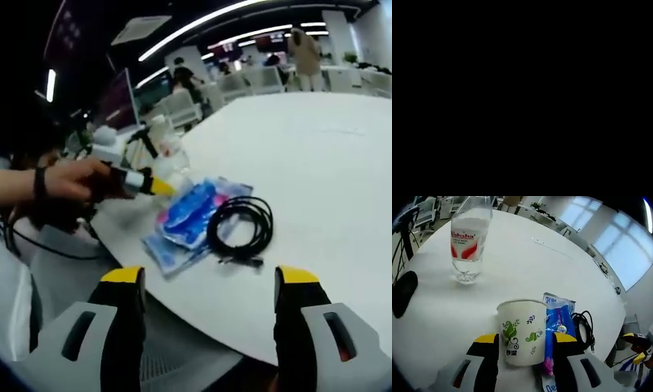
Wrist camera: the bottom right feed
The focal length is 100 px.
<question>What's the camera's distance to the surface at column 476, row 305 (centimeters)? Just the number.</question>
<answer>15.1</answer>
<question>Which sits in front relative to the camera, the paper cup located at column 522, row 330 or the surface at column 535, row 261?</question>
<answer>paper cup located at column 522, row 330</answer>
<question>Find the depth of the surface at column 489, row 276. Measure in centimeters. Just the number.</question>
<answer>19.5</answer>
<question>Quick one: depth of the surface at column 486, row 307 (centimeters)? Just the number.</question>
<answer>15.6</answer>
